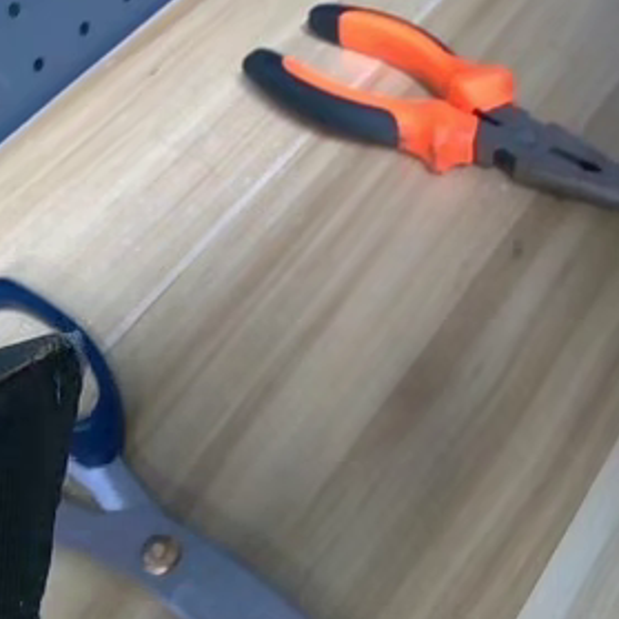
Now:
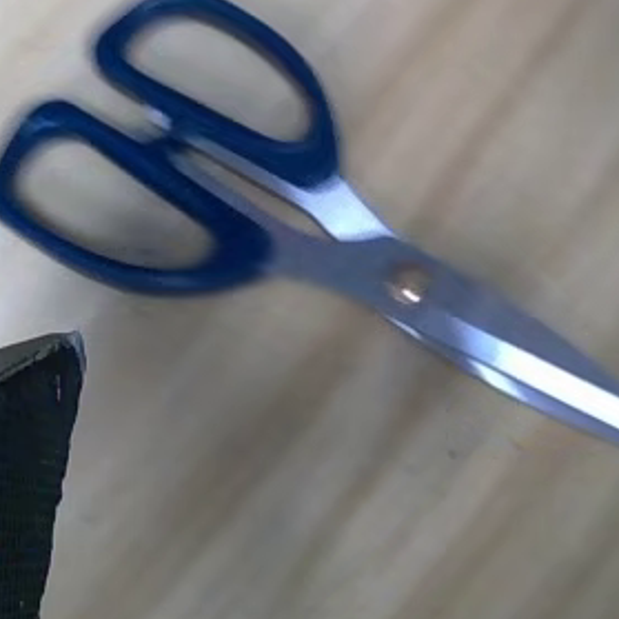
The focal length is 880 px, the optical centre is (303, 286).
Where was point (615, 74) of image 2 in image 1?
[365, 358]
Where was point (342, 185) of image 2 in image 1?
[122, 464]
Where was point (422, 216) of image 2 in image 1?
[187, 490]
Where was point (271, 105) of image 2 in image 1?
hidden
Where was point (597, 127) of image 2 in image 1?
[346, 406]
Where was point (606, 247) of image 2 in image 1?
[345, 517]
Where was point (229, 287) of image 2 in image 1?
hidden
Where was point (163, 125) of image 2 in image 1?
out of view
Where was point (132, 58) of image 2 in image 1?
out of view
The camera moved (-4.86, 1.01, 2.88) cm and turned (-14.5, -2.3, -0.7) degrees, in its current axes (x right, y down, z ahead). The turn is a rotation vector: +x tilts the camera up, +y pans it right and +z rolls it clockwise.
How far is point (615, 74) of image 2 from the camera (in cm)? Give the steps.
In image 1: (365, 358)
Lens distortion: small
Corrected for the turn = (365, 358) rotated by (14.5, 2.3, 0.7) degrees = (402, 134)
Parallax in x = 402 - 615 = -213 px
Pixels from centre = 402 - 303 = 99 px
Depth = (focal length × move right - pixels from centre × move ahead) / parallax = (880 × (-4.86) - 99 × 2.88) / (-213) = (-4276.8 - 285.12) / (-213) = -4561.92 / (-213) = 21.4 cm
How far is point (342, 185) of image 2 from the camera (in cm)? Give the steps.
In image 1: (122, 464)
Lens distortion: small
Corrected for the turn = (122, 464) rotated by (14.5, 2.3, 0.7) degrees = (161, 236)
Parallax in x = 161 - 342 = -181 px
Pixels from centre = 161 - 303 = -142 px
Depth = (focal length × move right - pixels from centre × move ahead) / parallax = (880 × (-4.86) - (-142) × 2.88) / (-181) = (-4276.8 - (-408.96)) / (-181) = -3867.84 / (-181) = 21.4 cm
